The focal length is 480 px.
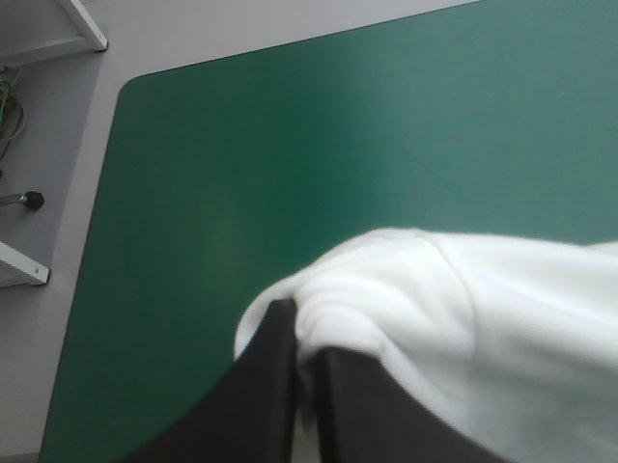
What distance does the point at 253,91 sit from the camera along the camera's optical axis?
60.7 centimetres

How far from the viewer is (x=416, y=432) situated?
6.5 cm

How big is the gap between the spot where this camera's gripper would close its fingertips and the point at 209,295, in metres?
0.371

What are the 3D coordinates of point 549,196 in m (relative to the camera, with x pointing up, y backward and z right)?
(0.011, -0.446, 0.227)

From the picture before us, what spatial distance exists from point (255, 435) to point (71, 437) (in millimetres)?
458

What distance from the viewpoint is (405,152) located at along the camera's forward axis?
507 millimetres

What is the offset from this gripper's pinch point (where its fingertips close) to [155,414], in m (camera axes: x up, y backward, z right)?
(-0.152, -0.308, -0.134)

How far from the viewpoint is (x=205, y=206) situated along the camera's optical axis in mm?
533

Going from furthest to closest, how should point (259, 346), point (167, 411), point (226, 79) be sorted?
point (226, 79) > point (167, 411) > point (259, 346)

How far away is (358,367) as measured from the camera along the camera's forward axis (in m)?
0.084

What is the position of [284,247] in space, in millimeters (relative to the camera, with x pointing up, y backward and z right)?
(-40, -483, -21)

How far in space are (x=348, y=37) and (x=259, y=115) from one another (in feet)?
0.515

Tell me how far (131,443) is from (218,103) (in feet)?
1.282

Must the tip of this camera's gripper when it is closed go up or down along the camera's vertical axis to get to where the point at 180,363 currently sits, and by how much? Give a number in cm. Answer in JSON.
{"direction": "down", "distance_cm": 11.3}

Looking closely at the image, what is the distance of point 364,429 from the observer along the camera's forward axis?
0.066 m

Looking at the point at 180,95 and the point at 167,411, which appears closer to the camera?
the point at 167,411

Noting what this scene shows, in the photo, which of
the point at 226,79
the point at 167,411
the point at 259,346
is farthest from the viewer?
the point at 226,79

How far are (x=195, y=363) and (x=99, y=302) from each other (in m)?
0.135

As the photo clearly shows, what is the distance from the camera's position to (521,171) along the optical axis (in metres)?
0.465

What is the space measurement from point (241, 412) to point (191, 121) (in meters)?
0.569

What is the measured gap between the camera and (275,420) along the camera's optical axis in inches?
2.71

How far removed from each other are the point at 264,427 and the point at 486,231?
41.5 centimetres

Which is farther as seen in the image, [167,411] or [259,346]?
[167,411]

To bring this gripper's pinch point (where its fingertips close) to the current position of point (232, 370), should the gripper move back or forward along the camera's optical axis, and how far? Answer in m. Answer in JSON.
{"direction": "back", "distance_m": 0.037}

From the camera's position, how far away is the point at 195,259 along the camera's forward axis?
1.640ft

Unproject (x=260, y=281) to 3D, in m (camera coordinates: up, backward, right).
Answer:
(-0.072, -0.469, -0.044)

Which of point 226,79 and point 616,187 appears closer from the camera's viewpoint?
point 616,187
